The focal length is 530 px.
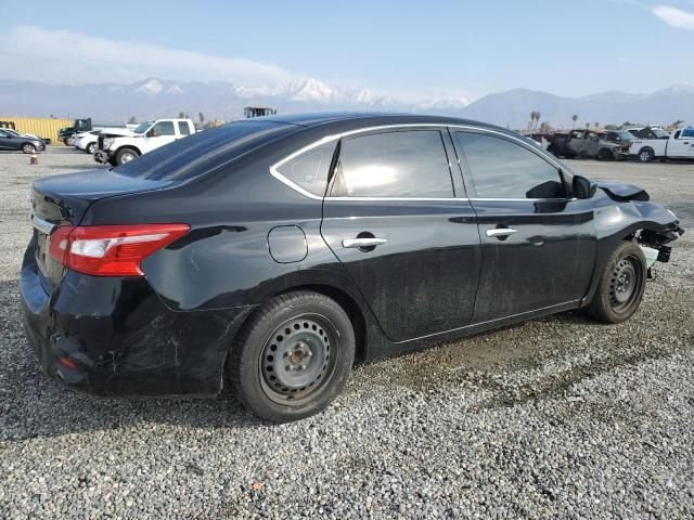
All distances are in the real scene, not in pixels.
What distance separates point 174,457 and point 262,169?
4.76ft

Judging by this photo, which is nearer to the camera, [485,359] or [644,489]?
[644,489]

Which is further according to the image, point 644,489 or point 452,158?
point 452,158

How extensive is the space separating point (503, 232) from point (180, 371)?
2075 mm

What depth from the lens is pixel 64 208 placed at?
2.43 meters

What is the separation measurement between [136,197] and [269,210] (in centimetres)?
60

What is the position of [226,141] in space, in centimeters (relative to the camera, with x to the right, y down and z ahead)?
(-69, -67, 303)

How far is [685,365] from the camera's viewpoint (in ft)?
12.1

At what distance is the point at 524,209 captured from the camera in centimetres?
351

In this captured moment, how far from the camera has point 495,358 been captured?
12.1 feet

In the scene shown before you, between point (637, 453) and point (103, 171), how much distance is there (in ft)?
11.1

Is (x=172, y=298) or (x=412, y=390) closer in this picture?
(x=172, y=298)

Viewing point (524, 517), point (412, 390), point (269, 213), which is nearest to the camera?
point (524, 517)

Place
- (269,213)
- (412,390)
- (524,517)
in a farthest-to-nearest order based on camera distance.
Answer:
1. (412,390)
2. (269,213)
3. (524,517)

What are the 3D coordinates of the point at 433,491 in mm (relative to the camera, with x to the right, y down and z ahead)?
(377, 1012, 2336)

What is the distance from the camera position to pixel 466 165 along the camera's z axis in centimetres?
336

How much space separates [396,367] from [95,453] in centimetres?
181

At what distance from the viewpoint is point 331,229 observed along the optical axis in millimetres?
2723

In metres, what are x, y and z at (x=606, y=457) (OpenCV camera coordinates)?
(1.27, 0.97, 2.62)

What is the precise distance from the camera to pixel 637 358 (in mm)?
3775

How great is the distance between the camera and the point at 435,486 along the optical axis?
2365 mm

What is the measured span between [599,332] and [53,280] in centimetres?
380

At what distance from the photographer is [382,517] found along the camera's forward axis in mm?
2170
